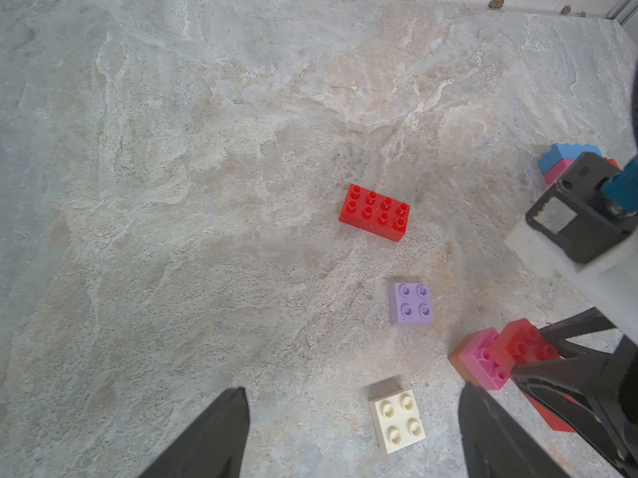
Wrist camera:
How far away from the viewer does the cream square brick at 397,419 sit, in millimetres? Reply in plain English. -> The cream square brick at 397,419 has a depth from the camera of 224mm.
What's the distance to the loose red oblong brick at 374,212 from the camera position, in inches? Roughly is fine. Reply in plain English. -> The estimated depth of the loose red oblong brick at 374,212 from the camera is 11in.
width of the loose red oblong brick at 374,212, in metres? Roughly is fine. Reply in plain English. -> The loose red oblong brick at 374,212 has a width of 0.03m.
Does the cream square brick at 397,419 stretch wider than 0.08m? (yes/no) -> no
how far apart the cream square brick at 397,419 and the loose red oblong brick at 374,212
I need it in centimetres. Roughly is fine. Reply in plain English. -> In the real scene, the cream square brick at 397,419 and the loose red oblong brick at 374,212 are separated by 16cm, point to point.
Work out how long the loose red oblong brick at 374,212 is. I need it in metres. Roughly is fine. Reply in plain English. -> The true length of the loose red oblong brick at 374,212, not its pixel size, is 0.06m.
